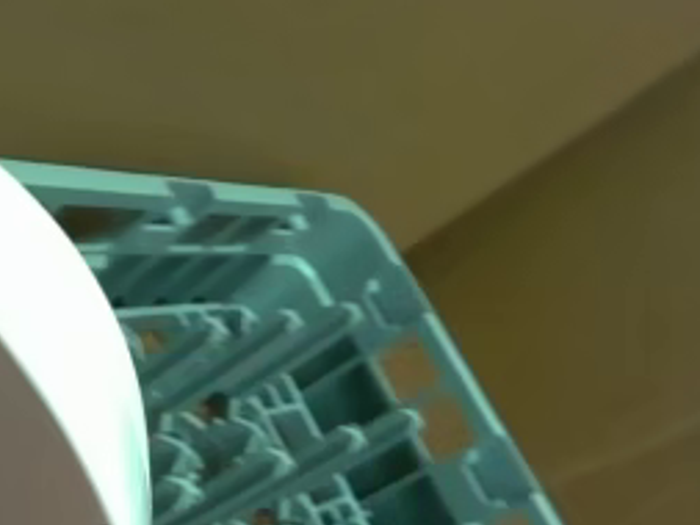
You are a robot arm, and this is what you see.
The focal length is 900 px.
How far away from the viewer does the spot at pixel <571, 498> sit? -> 0.651 m
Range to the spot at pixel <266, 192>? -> 0.397 m
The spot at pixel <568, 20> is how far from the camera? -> 0.447 m
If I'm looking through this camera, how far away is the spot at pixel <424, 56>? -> 0.406 m
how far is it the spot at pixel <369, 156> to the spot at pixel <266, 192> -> 0.088 m
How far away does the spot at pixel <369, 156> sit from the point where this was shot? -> 0.470 m
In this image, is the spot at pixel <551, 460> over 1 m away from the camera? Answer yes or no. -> no
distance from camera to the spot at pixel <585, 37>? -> 0.477 m
